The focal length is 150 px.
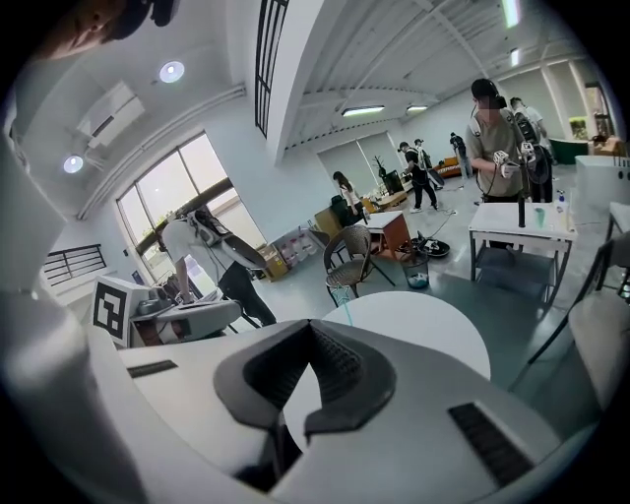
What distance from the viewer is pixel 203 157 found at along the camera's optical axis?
10.887ft

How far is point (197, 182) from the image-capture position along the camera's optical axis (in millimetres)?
3375

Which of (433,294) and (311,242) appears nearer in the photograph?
(433,294)

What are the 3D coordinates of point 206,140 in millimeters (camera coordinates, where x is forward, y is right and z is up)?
(3254, -3150, 3171)

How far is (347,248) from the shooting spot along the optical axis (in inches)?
56.16

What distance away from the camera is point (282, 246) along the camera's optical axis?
11.344ft

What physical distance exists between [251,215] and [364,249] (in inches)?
131.07

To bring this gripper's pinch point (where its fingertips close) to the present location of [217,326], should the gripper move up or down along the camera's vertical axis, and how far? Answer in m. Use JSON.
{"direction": "down", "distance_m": 0.041}

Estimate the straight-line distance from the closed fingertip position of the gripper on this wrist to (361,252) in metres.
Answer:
1.266

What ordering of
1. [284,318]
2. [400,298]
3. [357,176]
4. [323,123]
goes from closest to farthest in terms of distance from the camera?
[400,298] < [284,318] < [323,123] < [357,176]

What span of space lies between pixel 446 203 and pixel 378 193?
7.913 ft

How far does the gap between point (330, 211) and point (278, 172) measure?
70.25 inches

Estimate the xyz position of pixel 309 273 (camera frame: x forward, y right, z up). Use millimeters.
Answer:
(2893, -60, -513)

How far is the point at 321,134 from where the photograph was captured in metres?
3.679

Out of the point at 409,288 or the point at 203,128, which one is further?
the point at 203,128

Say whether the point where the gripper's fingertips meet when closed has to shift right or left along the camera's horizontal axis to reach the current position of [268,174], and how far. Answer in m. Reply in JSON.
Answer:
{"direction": "left", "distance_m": 1.179}

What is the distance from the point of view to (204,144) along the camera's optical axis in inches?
128.23

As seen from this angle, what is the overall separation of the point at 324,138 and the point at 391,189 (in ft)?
8.744

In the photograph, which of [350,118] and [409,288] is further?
[350,118]

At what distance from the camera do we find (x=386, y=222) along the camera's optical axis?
62.03 inches

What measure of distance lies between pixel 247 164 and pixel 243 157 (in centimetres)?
26.4

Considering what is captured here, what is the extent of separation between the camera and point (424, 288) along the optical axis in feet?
3.601

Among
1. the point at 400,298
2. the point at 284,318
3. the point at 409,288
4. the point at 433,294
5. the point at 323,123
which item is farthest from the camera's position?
the point at 323,123

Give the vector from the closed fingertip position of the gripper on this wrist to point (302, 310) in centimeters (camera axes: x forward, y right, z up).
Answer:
(190.0, -13.4, -84.8)

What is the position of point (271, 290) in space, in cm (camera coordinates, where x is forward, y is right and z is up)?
(297.9, -86.8, -91.7)

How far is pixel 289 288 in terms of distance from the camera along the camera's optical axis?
2703mm

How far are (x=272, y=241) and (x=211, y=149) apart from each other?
11.021 ft
